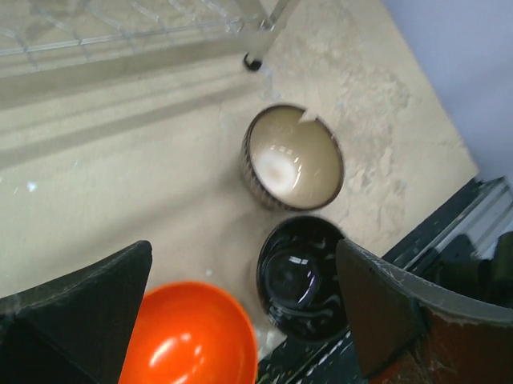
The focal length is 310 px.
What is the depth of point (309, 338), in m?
0.264
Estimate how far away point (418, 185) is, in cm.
47.2
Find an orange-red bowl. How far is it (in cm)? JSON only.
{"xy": [193, 336], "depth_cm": 24.5}
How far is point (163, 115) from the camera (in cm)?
32.0
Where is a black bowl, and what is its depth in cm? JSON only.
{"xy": [298, 287], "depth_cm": 31.4}
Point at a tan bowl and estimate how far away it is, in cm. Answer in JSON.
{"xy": [291, 155], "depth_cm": 36.0}
